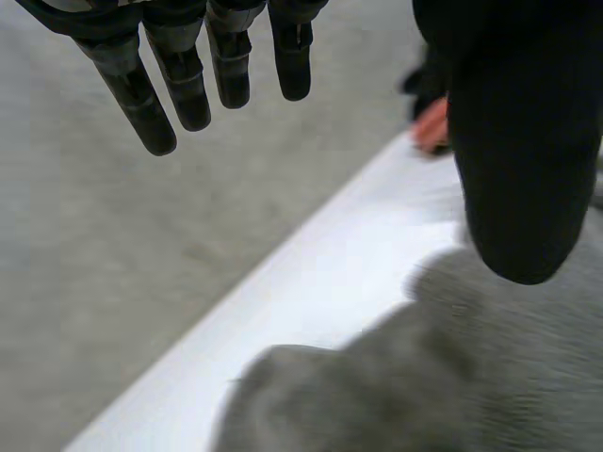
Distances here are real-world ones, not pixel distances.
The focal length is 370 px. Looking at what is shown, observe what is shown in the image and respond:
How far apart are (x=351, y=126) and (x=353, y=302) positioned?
607mm

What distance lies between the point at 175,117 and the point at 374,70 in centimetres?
54.2

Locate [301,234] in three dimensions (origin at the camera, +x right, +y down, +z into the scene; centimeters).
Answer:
(-0.1, 1.0, 76.9)

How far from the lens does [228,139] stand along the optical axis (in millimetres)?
754

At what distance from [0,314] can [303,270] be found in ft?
1.53

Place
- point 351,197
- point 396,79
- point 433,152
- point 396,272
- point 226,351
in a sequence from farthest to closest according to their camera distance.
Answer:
point 396,79 → point 351,197 → point 433,152 → point 226,351 → point 396,272

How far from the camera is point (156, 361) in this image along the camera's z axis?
0.66 metres

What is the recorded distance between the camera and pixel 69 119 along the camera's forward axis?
24.28 inches

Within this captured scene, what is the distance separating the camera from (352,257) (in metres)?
0.51

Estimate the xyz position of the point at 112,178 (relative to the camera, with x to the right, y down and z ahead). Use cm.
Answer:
(-33.3, -8.9, 64.4)

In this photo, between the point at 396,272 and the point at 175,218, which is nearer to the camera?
the point at 396,272

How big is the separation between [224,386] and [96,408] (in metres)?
0.33

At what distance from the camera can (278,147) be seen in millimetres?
809

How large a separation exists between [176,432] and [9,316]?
0.35 meters

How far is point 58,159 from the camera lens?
1.990 feet

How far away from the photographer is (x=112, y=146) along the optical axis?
2.124ft

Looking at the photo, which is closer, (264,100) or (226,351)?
(226,351)

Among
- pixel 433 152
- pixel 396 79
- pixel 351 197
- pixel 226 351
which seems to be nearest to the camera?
pixel 226 351

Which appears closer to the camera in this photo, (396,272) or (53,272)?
(396,272)

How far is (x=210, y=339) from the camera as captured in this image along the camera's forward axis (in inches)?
23.12

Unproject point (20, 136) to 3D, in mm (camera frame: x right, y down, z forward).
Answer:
(-449, -148, 582)

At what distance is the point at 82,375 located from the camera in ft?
1.98

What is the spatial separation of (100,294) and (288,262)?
326 millimetres
